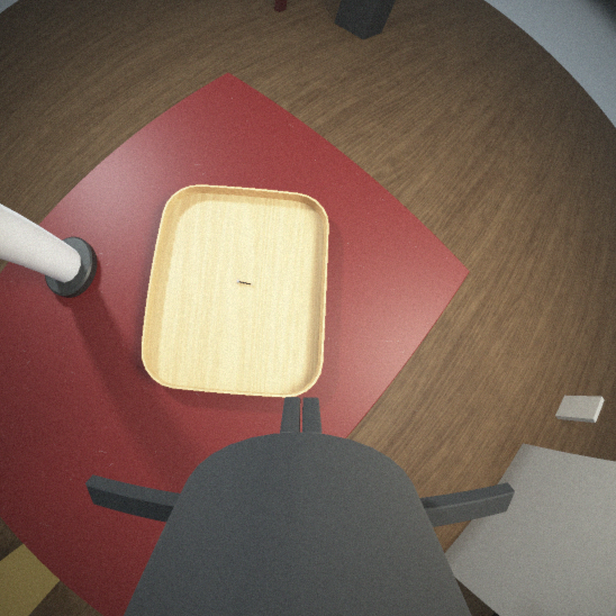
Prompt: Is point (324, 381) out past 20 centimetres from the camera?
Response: Yes.

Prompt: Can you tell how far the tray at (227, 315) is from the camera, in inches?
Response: 16.6 inches.

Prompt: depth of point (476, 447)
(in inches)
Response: 47.3 inches or so.

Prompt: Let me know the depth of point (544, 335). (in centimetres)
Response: I'd say 136.8 centimetres.

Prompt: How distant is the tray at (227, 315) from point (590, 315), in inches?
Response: Roughly 84.4 inches.

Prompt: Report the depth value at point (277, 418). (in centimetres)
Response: 41.1 centimetres.

